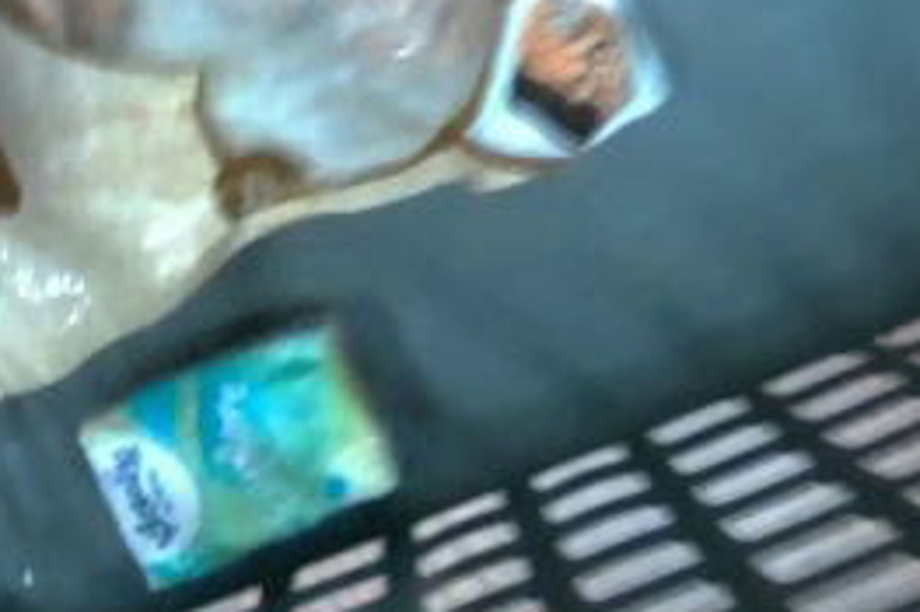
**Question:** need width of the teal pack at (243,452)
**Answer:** 7.3 centimeters or so.

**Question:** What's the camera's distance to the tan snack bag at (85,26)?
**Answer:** 27.6 centimeters.

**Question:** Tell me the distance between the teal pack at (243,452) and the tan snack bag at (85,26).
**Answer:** I get 11.6 centimeters.

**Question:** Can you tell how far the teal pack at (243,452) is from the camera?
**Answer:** Approximately 30.8 centimeters.

